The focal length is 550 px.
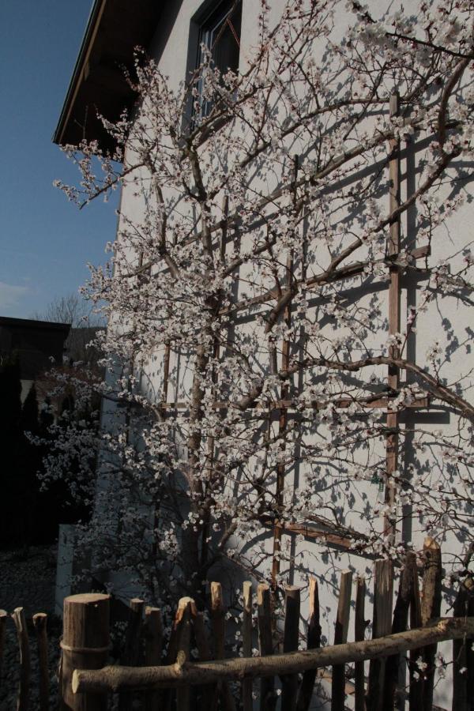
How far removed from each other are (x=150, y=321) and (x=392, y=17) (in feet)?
8.69

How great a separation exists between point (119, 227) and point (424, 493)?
5237 millimetres

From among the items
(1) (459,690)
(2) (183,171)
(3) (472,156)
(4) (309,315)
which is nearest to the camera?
(1) (459,690)

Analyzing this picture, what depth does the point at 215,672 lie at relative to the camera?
5.24 ft

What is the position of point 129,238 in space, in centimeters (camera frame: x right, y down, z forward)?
(-99, -108, 512)

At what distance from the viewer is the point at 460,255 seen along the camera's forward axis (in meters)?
2.36

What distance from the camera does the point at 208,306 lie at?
3598 mm

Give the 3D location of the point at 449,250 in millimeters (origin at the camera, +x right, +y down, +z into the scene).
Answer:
(923, -454, 2404)

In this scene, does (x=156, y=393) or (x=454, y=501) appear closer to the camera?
(x=454, y=501)

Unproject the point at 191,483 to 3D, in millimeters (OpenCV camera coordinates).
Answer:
(-302, 849, 3688)

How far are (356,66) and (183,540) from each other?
305cm

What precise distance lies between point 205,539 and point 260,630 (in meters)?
2.00

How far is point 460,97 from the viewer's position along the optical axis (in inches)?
96.1

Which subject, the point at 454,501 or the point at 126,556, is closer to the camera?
the point at 454,501

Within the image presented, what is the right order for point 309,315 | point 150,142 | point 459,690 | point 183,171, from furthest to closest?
1. point 150,142
2. point 183,171
3. point 309,315
4. point 459,690

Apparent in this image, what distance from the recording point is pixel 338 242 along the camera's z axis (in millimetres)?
3062

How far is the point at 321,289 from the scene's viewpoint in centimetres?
311

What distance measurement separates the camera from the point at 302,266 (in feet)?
10.6

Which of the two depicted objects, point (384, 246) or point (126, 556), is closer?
point (384, 246)

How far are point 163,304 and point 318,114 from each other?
1816 mm

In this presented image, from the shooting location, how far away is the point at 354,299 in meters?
2.90

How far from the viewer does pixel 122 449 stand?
16.2 feet

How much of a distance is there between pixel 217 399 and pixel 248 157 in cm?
166
